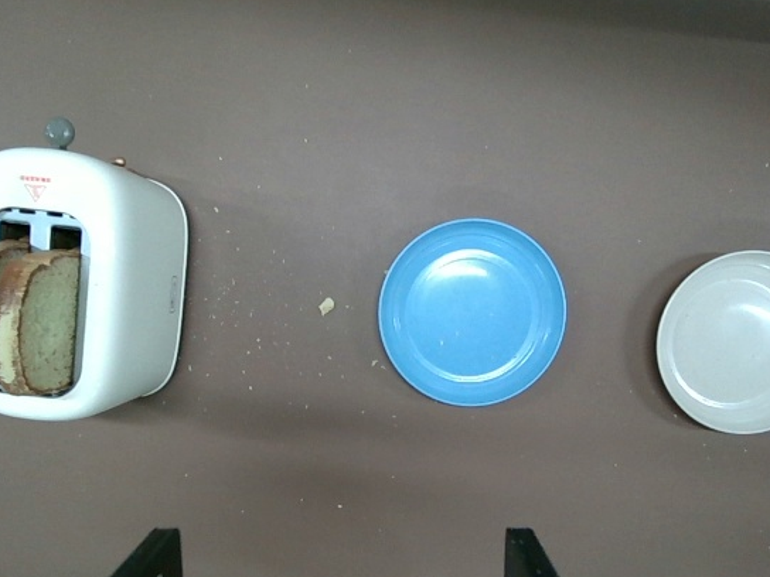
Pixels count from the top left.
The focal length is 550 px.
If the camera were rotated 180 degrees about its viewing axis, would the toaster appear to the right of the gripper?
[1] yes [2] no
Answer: 1
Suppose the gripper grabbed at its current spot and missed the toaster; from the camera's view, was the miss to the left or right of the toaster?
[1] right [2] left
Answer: 1
